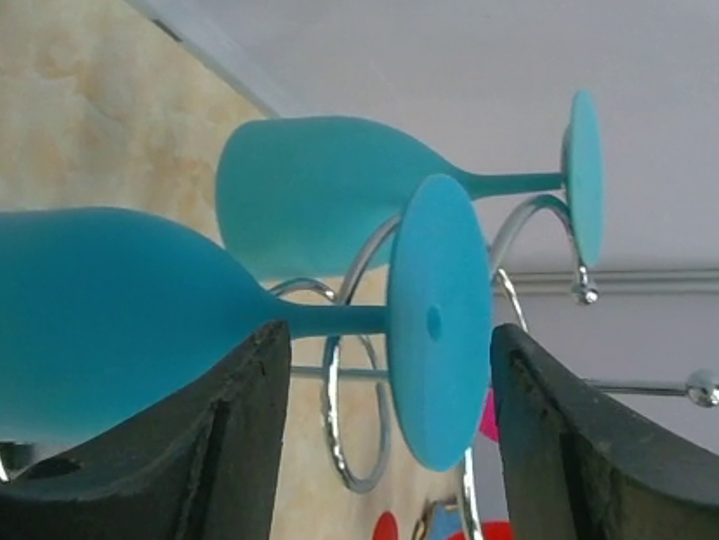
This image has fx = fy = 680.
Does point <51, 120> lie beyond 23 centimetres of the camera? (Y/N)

Y

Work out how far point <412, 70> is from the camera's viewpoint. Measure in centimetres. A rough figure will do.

52 centimetres

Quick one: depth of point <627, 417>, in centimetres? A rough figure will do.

9 centimetres

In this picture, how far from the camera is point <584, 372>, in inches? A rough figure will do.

39 inches

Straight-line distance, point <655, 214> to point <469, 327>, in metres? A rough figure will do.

0.66 metres

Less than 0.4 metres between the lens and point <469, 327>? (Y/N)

Y

